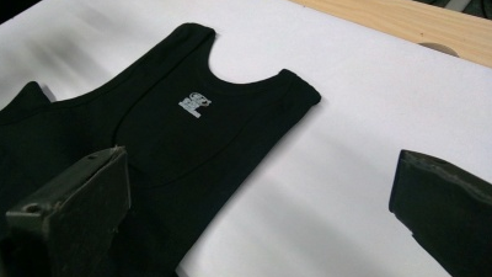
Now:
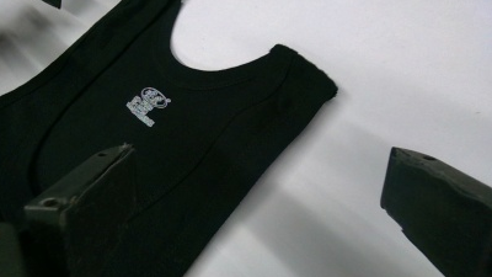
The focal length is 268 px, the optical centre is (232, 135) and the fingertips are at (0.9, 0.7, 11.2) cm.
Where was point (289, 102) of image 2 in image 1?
[290, 105]
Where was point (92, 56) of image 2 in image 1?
[151, 70]
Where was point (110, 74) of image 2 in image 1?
[165, 83]
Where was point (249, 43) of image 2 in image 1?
[264, 66]
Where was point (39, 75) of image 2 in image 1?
[111, 81]
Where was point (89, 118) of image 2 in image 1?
[152, 111]
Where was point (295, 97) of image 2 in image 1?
[295, 102]
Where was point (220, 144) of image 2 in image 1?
[244, 132]
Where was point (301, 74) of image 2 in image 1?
[299, 88]
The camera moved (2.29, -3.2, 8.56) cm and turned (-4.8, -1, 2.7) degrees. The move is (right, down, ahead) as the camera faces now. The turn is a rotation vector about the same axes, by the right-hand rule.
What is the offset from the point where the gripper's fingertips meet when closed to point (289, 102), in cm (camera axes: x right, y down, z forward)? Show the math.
Same point in image 1: (290, 105)
Lens distortion: small
With the camera's turn undone = (290, 105) rotated by (4.8, 1, -2.7) degrees = (294, 79)
Parallax in y = 79 − 102 = -23 px
Pixels from centre = 79 − 135 = -56 px
Depth = (focal length × move down − pixels from centre × move ahead) ÷ parallax = (268 × (-3.2) − (-56) × 8.56) ÷ (-23) = (-857.6 − (-479.36)) ÷ (-23) = -378.24 ÷ (-23) = 16.4 cm
Right of the camera = (x − centre x) × depth ÷ focal length = (289 − 232) × 16.4 ÷ 268 = 3.5 cm
Down from the camera = (y − centre y) × depth ÷ focal length = (102 − 135) × 16.4 ÷ 268 = -2.0 cm
Offset = (right, down, depth) − fingertips = (3.5, -2.0, 16.4) − (0.9, 0.7, 11.2) = (2.6, -2.7, 5.2) cm
Would the fingertips close on that exact spot? no
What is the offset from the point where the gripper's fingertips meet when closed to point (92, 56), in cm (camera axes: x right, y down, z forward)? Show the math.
Same point in image 1: (151, 70)
Lens distortion: small
With the camera's turn undone = (151, 70) rotated by (4.8, 1, -2.7) degrees = (151, 50)
Parallax in x = 151 − 92 = 59 px
Pixels from centre = 151 − 232 = -81 px
Depth = (focal length × move right − pixels from centre × move ahead) ÷ parallax = (268 × 2.29 − (-81) × 8.56) ÷ 59 = (613.72 − (-693.36)) ÷ 59 = 1307.08 ÷ 59 = 22.2 cm
Right of the camera = (x − centre x) × depth ÷ focal length = (92 − 232) × 22.2 ÷ 268 = -11.6 cm
Down from the camera = (y − centre y) × depth ÷ focal length = (56 − 135) × 22.2 ÷ 268 = -6.5 cm
Offset = (right, down, depth) − fingertips = (-11.6, -6.5, 22.2) − (0.9, 0.7, 11.2) = (-12.5, -7.2, 11.0) cm
Would the fingertips close on that exact spot? no
